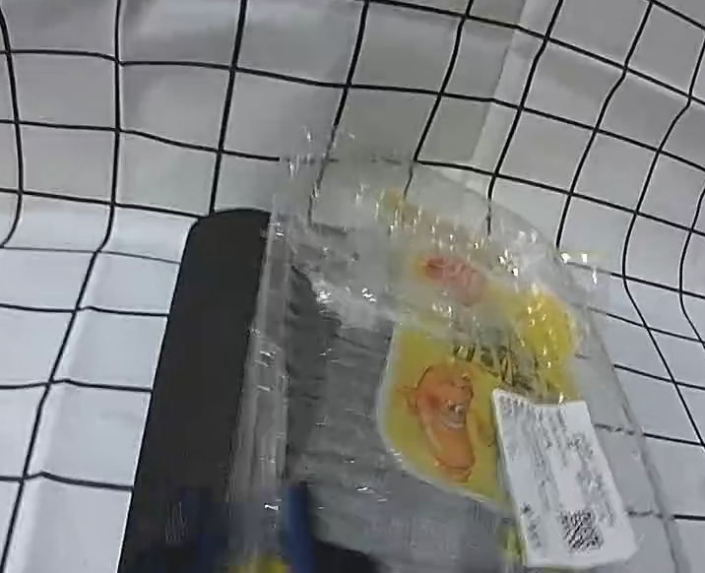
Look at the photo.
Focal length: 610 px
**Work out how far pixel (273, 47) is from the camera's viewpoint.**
approx. 22.4 centimetres

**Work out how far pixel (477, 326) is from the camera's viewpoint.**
approx. 20.7 centimetres

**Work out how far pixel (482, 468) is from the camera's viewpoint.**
approx. 16.0 centimetres

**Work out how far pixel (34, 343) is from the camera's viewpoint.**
approx. 20.2 centimetres

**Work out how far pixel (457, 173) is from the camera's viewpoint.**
approx. 30.0 centimetres

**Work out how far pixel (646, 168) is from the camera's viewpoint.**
approx. 30.9 centimetres

